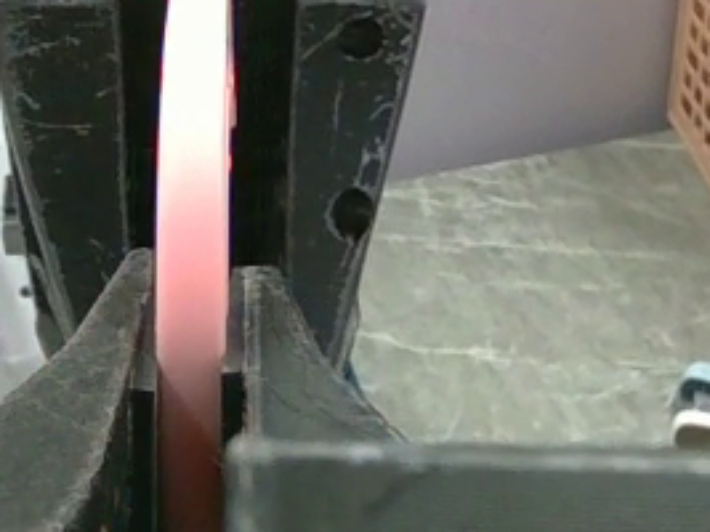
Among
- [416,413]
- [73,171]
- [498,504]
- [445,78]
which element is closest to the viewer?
[498,504]

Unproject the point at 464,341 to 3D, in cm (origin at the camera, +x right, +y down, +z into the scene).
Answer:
(6.7, 4.6, 74.4)

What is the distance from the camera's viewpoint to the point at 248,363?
10.6 centimetres

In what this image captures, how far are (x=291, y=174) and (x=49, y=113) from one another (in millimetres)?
43

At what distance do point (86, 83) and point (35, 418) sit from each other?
101mm

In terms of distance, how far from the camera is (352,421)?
0.093m

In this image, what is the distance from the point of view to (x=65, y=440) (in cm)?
8.8

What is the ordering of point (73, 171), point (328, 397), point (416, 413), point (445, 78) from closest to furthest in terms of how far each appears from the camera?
point (328, 397) → point (73, 171) → point (416, 413) → point (445, 78)

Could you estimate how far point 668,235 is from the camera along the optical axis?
80.7cm

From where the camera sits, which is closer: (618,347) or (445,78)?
(618,347)

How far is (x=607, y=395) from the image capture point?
0.706 metres

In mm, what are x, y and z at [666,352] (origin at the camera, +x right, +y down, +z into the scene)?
(188, 51, 730)

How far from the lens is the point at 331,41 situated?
0.617ft

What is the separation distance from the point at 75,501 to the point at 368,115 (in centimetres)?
13.2

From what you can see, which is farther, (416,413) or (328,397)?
(416,413)

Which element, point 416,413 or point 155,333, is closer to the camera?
point 155,333

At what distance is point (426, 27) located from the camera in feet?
2.687

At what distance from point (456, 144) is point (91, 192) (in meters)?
0.702

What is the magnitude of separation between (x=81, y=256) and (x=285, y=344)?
0.099m

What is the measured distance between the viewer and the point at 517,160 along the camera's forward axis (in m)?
0.880

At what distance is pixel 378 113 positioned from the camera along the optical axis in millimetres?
198

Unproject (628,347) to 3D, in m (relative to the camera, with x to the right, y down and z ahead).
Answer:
(0.167, 0.048, 0.734)

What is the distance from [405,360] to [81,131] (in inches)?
21.97
